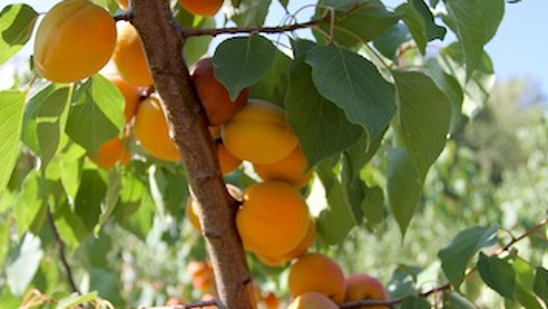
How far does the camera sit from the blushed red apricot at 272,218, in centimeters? Its depth is about 64.2 centimeters.
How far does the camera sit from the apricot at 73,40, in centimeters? Its depth is about 59.4 centimeters.
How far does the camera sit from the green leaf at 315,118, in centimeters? Its depth is about 60.4 centimeters.
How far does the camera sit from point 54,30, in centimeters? Its depth is about 59.8 centimeters.
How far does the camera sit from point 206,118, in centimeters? Its depth is about 63.1 centimeters.
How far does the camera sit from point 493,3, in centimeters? Its depth is about 59.8 centimeters.
